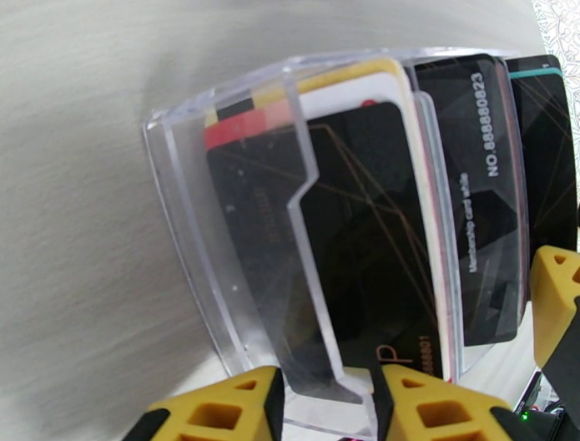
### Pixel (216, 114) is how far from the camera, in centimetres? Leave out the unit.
8.0

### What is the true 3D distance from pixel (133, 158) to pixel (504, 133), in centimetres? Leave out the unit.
10.0

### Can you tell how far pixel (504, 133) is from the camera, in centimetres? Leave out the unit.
7.8

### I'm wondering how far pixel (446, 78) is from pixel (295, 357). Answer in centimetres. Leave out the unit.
8.5

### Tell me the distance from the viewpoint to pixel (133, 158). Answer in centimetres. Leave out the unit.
8.7

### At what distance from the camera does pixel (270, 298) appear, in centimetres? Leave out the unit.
9.0

